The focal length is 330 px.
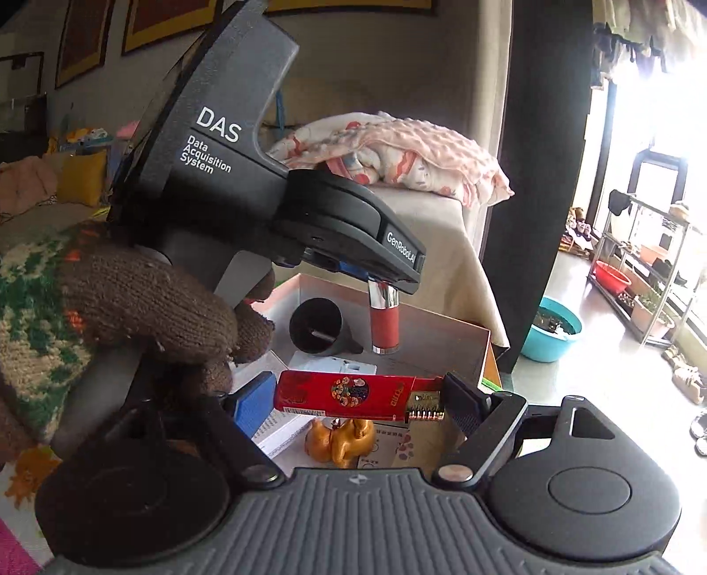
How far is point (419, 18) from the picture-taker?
32.90 inches

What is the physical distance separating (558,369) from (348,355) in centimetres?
124.2

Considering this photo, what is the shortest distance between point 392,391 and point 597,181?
148.30 inches

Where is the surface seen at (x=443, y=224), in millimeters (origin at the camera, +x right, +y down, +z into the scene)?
(101, -87, 373)

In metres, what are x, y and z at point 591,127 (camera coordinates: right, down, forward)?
(2.398, -1.759, 2.417)

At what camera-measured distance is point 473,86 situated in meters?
0.56

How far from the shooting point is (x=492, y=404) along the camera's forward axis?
0.09 m

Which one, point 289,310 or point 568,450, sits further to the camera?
point 289,310

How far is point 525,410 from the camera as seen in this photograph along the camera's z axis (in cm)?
8.2

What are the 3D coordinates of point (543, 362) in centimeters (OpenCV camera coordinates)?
(77.4, 26.7, 120.2)

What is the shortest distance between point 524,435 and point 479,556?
0.06m

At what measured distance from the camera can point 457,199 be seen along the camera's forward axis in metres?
0.46

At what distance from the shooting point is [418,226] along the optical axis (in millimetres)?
379

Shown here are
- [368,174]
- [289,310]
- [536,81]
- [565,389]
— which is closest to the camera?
[289,310]

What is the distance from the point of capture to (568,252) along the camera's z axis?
2612 mm

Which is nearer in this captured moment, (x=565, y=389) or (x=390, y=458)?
(x=390, y=458)

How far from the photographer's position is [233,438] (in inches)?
2.66

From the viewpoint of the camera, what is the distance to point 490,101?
0.56 m

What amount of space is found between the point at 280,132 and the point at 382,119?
22.66 inches

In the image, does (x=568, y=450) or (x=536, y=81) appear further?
(x=536, y=81)

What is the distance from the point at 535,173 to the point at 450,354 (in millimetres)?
702

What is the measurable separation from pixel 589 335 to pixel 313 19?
6.375ft

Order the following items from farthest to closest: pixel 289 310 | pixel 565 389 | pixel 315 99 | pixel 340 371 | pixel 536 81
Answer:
pixel 565 389 → pixel 315 99 → pixel 536 81 → pixel 289 310 → pixel 340 371
